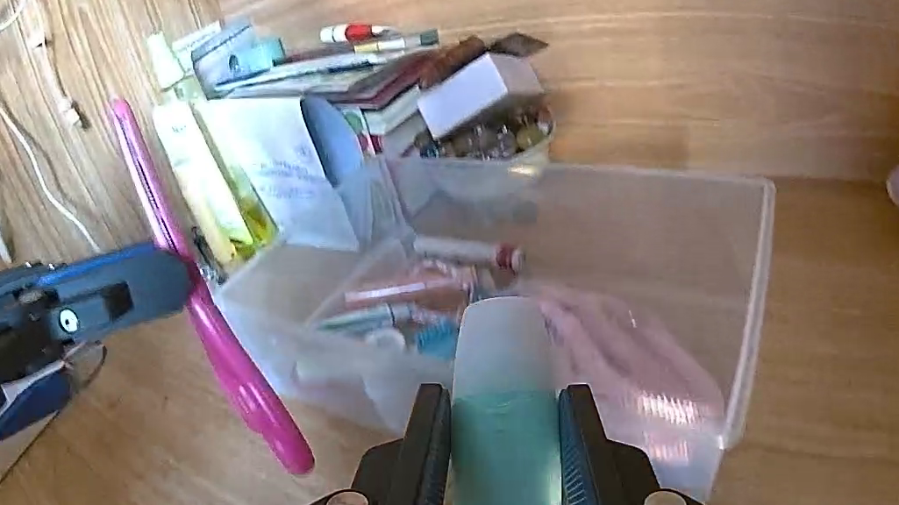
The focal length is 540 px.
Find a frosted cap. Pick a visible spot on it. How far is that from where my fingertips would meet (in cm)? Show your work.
Where the fingertips would meet: at (503, 420), depth ≈ 12.9 cm
Frosted cap: at (506, 351), depth ≈ 12.5 cm
Ahead = object depth - fingertip depth = 12.5 - 12.9 = -0.4 cm
Right of the fingertips ≈ 0.1 cm
Down from the fingertips ≈ -1.8 cm
Straight-line distance = √(ahead² + right² + down²) = √((-0.4)² + 0.1² + (-1.8)²) = 1.8 cm
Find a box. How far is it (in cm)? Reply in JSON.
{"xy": [681, 247], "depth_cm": 29.2}
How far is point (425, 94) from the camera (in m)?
0.39
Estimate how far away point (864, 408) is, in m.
0.21
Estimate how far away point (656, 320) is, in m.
0.29
